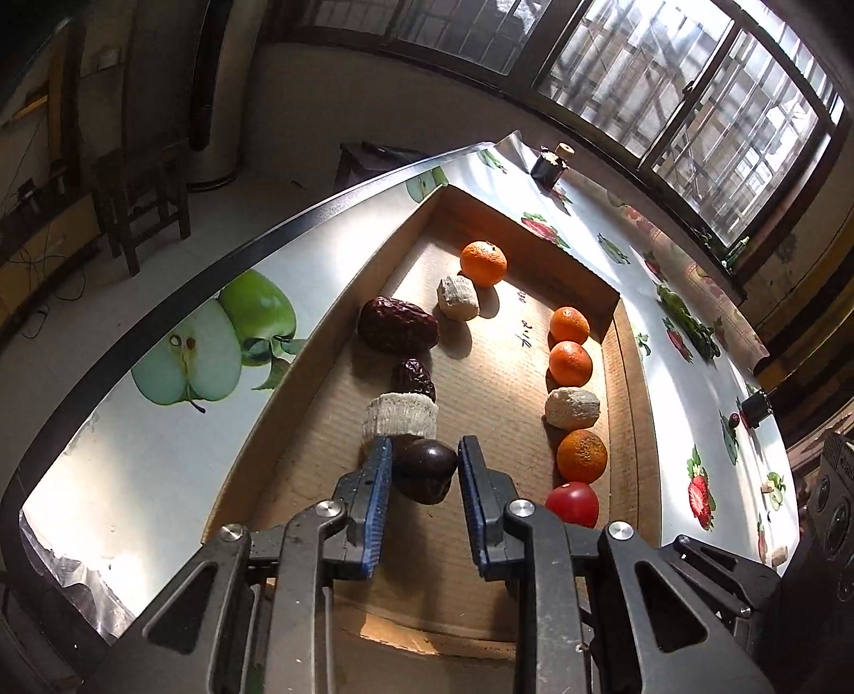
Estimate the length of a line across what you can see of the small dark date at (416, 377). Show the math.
Physical span ≈ 2.0 cm
Opposite edges: (393, 372), (432, 382)
Span in the image = sqrt((432 - 393)^2 + (382 - 372)^2) = 40 px
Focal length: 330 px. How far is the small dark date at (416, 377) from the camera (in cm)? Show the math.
Distance = focal length * physical span / span in the image = 330 * 2.0 / 40 = 16.5 cm
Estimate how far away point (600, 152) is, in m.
0.940
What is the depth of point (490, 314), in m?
0.228
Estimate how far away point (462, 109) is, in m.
1.019
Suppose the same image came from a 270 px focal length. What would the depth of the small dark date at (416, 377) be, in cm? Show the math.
Distance = focal length * physical span / span in the image = 270 * 2.0 / 40 = 13.5 cm
